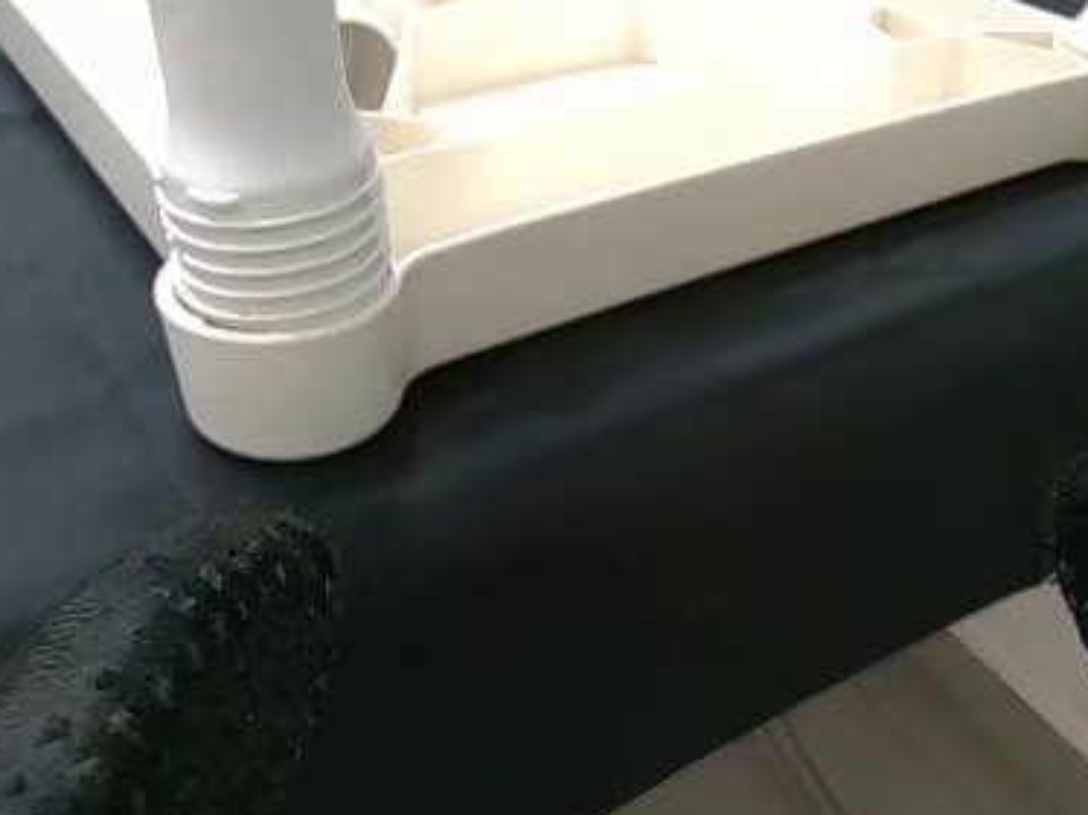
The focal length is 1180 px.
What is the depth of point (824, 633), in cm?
34.9
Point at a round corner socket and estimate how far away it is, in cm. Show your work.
Location: (277, 397)
Edge pixels: (173, 359), (408, 375)
Size in the image = sqrt((408 - 173)**2 + (375 - 359)**2) = 236 px
True size ~ 5.5 cm
Distance = focal length * true size / size in the image = 1180 * 5.5 / 236 = 27.5 cm
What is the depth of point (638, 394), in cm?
31.0
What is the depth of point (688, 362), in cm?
32.2
